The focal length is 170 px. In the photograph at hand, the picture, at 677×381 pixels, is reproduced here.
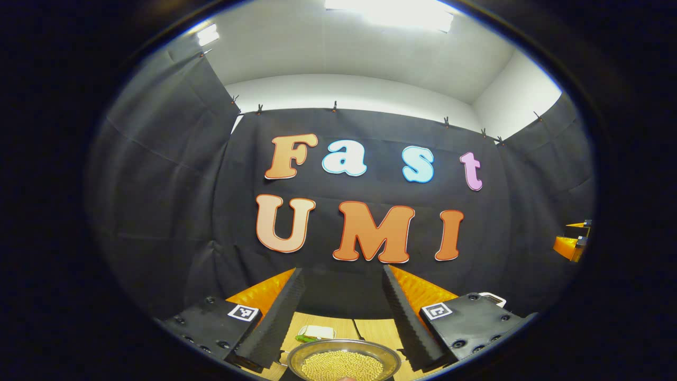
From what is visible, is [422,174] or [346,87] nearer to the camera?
[422,174]

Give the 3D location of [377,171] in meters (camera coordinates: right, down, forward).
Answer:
(0.193, -0.110, 0.793)

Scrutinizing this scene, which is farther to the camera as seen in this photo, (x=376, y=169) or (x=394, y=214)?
(x=376, y=169)

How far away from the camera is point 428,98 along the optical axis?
1.817 meters

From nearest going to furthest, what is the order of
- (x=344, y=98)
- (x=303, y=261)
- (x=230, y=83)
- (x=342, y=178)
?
(x=303, y=261), (x=342, y=178), (x=344, y=98), (x=230, y=83)

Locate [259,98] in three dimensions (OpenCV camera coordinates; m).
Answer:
(-1.189, -1.603, 1.969)

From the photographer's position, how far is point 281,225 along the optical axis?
729 millimetres

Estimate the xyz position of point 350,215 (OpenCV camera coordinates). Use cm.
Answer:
(5.5, 11.5, 71.5)

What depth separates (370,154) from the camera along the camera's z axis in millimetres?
837

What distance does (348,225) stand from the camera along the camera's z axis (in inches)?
27.58

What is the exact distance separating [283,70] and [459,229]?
329.1 cm

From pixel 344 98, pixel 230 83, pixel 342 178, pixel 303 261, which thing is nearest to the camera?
pixel 303 261

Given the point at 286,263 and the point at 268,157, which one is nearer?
the point at 286,263

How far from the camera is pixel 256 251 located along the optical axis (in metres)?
0.704

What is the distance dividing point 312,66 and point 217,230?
9.209 feet

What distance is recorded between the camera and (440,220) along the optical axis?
671 millimetres

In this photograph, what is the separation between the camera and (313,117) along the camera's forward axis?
3.283ft

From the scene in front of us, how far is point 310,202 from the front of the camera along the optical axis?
0.749m

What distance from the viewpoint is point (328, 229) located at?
711 mm

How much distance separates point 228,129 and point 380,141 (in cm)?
104.3

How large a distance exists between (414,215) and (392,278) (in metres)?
0.654

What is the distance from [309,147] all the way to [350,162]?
0.258 m

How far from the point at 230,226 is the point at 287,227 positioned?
331 mm
